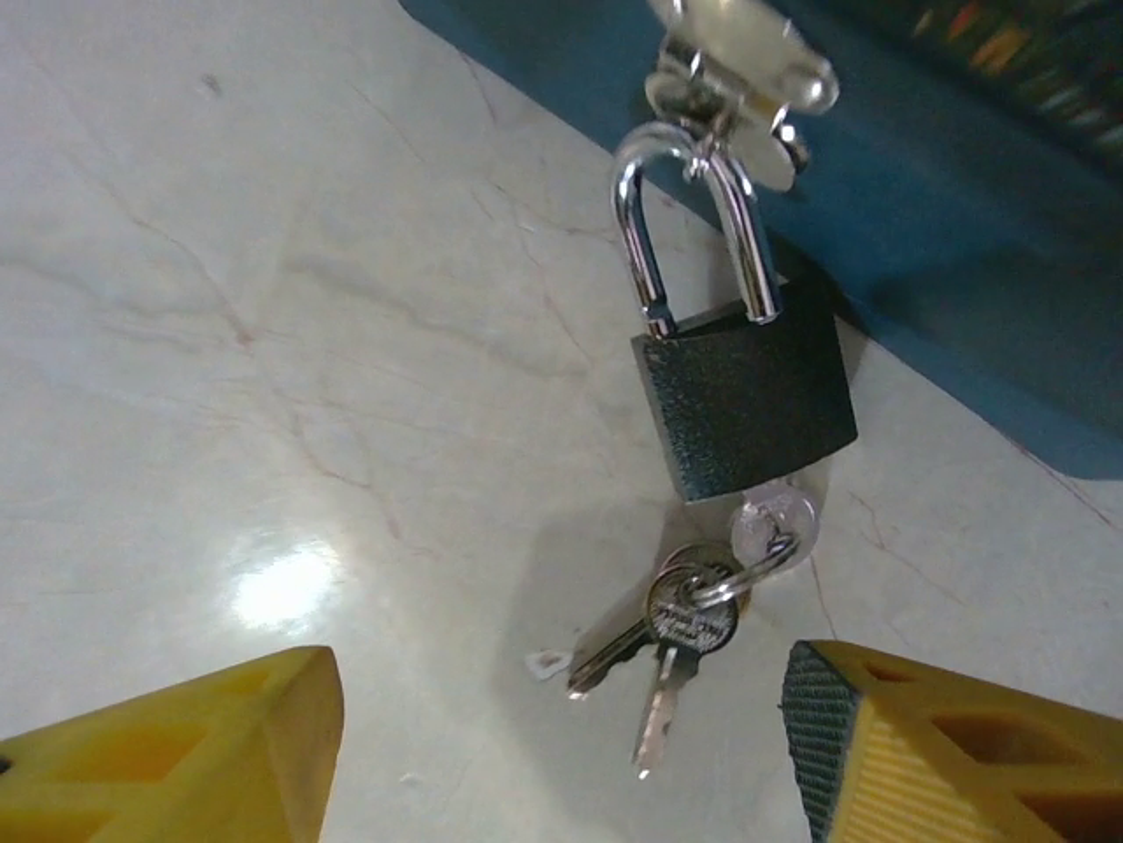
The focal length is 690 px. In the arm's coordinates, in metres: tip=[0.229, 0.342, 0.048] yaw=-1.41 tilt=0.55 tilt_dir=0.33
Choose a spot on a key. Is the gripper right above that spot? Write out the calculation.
Key: pixel (774, 522)
Spot straight below the gripper: (583, 628)
Gap right in the image: about 0.035 m
Gap up in the image: about 0.020 m
Image right, in the arm's axes = (cos(yaw), sin(yaw)) = (cos(-1.41), sin(-1.41)) = (0.160, -0.987)
Image up, in the arm's axes = (-sin(yaw), cos(yaw)) = (0.987, 0.160)
Move = gap right * image right + gap up * image up = 0.035 * (0.160, -0.987) + 0.020 * (0.987, 0.160) = (0.025, -0.031) m
New position = tip + move = (0.229, 0.342) + (0.025, -0.031) = (0.254, 0.311) m
Length of the move = sqrt(0.025^2 + (-0.031)^2) = 0.040 m
Lined up (within 0.02 m)? 0.040 >= 0.02, so no
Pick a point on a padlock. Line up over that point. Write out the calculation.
Padlock: pixel (744, 397)
Spot straight below the gripper: (583, 628)
Gap right in the image: about 0.028 m
Gap up in the image: about 0.040 m
Image right, in the arm's axes = (cos(yaw), sin(yaw)) = (cos(-1.41), sin(-1.41)) = (0.160, -0.987)
Image up, in the arm's axes = (-sin(yaw), cos(yaw)) = (0.987, 0.160)
Move = gap right * image right + gap up * image up = 0.028 * (0.160, -0.987) + 0.040 * (0.987, 0.160) = (0.044, -0.021) m
New position = tip + move = (0.229, 0.342) + (0.044, -0.021) = (0.273, 0.321) m
Length of the move = sqrt(0.044^2 + (-0.021)^2) = 0.049 m
Already lined up (within 0.02 m)? 0.049 >= 0.02, so no
